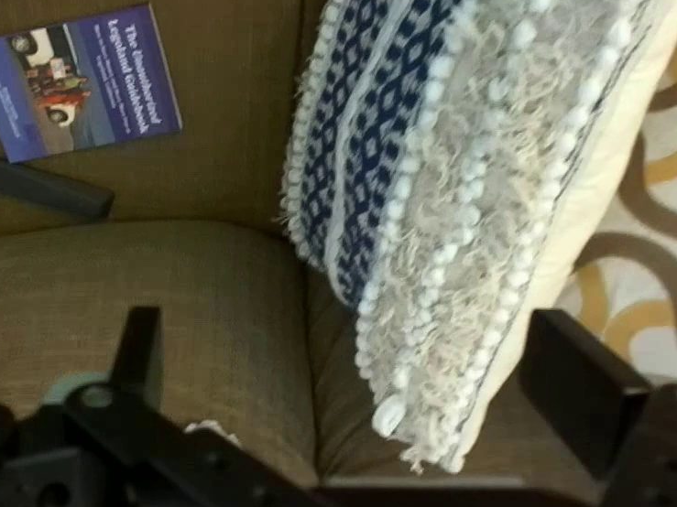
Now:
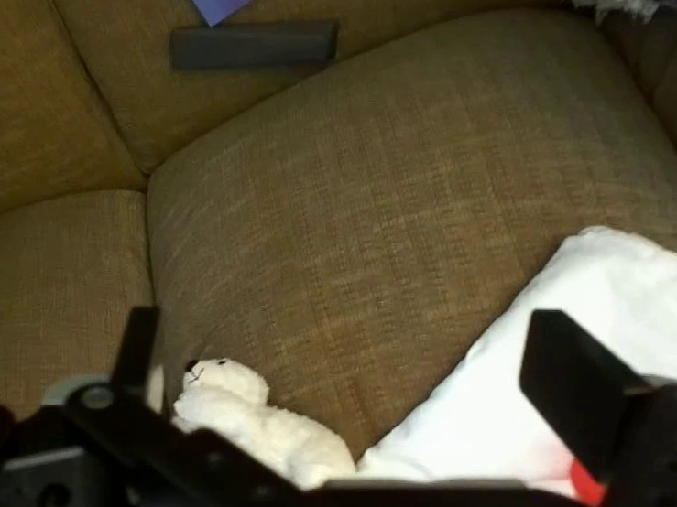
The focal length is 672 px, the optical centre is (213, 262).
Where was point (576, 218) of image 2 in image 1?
[208, 410]
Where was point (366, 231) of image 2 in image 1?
[60, 373]
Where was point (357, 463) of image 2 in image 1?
out of view
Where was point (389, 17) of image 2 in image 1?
[154, 203]
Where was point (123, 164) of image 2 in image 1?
out of view
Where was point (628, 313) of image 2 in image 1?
hidden
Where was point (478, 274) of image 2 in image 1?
hidden
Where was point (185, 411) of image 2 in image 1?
out of view
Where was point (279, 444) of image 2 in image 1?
out of view
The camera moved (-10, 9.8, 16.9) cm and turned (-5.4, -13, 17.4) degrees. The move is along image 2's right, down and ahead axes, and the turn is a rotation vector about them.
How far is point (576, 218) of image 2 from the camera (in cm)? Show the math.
Match in image 1: (208, 410)
Lens distortion: small
Corrected for the turn = (208, 410) rotated by (5.4, 13, -17.4) degrees = (396, 320)
Disparity in x = 396 − 576 = -180 px
Pixels from centre = 396 − 213 = 183 px
Depth = (focal length × move right − pixels from centre × move ahead) ÷ disparity = (672 × (-10) − 183 × 16.9) ÷ (-180) = (-6720 − 3092.7) ÷ (-180) = -9812.7 ÷ (-180) = 54.5 cm
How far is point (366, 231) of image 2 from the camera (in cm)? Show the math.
Match in image 1: (60, 373)
Lens distortion: small
Corrected for the turn = (60, 373) rotated by (5.4, 13, -17.4) degrees = (243, 324)
Disparity in x = 243 − 366 = -123 px
Pixels from centre = 243 − 213 = 30 px
Depth = (focal length × move right − pixels from centre × move ahead) ÷ disparity = (672 × (-10) − 30 × 16.9) ÷ (-123) = (-6720 − 507) ÷ (-123) = -7227 ÷ (-123) = 58.8 cm
